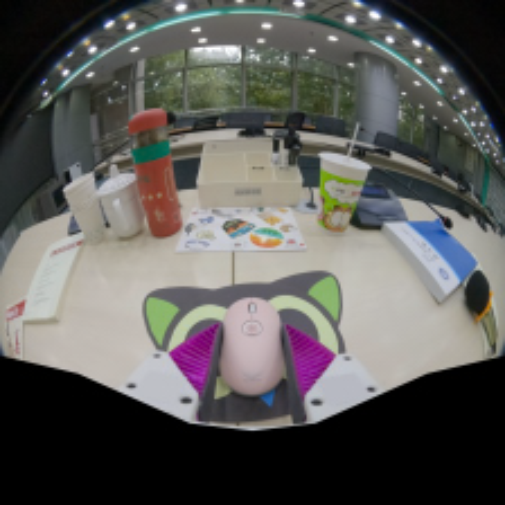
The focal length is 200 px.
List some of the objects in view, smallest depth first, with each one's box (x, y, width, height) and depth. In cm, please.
red thermos bottle: [129, 108, 54, 129], 21.7 cm
cartoon mouse pad: [142, 271, 203, 153], 22.6 cm
white plastic cup: [318, 151, 54, 81], 26.1 cm
white mug: [99, 165, 45, 74], 26.7 cm
white plastic cup: [70, 196, 36, 50], 28.6 cm
sticker sheet: [176, 207, 131, 45], 34.7 cm
beige desk organizer: [196, 138, 106, 69], 40.2 cm

